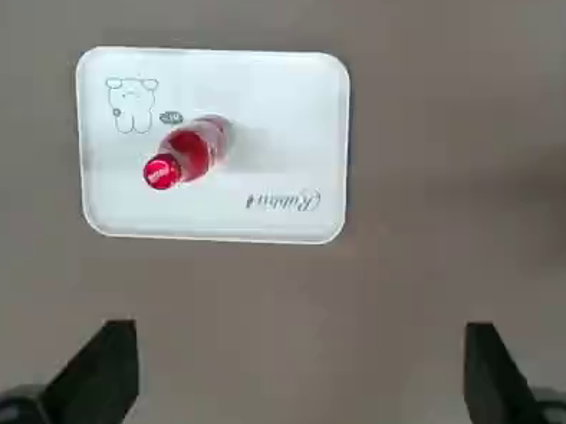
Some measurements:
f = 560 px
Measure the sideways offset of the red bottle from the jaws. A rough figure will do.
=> 126 millimetres left
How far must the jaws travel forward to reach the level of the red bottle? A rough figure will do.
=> about 361 millimetres
